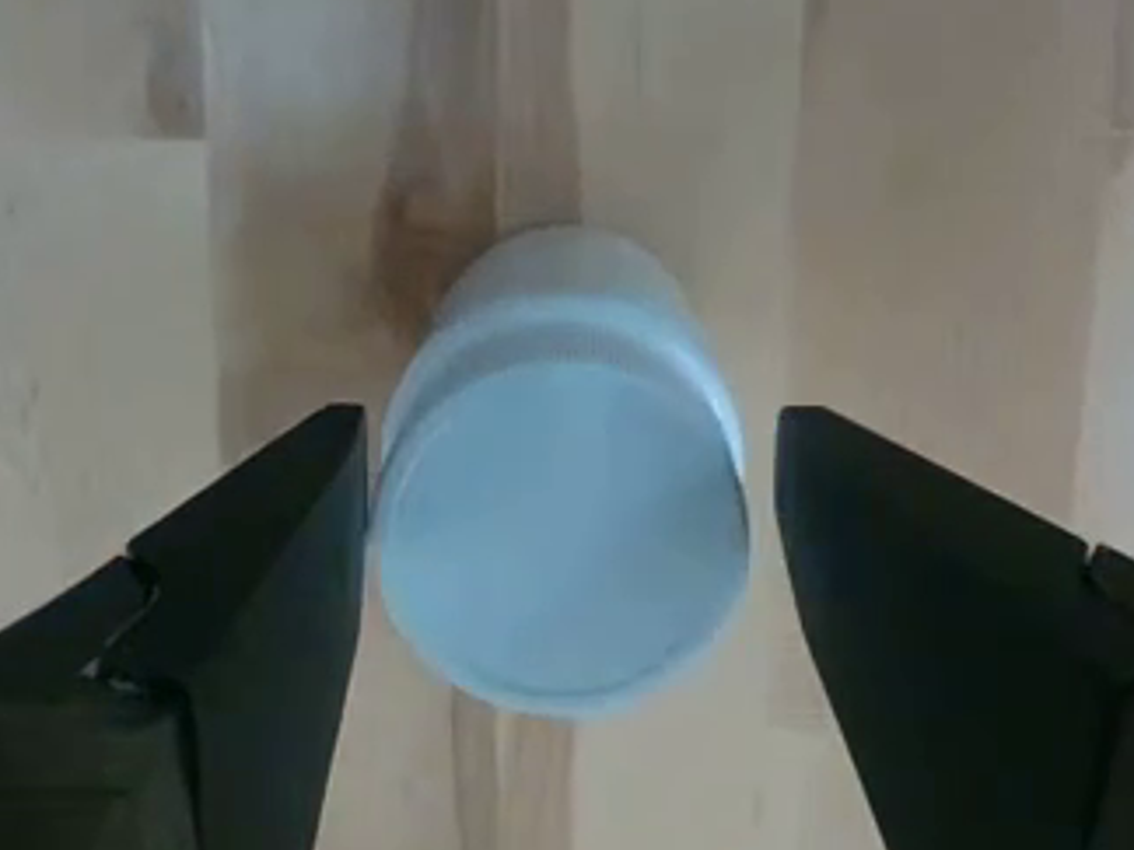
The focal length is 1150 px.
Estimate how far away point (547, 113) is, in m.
0.171
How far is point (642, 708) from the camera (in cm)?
18.7
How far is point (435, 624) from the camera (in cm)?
10.4
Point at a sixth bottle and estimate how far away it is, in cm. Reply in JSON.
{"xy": [558, 466], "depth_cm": 10.2}
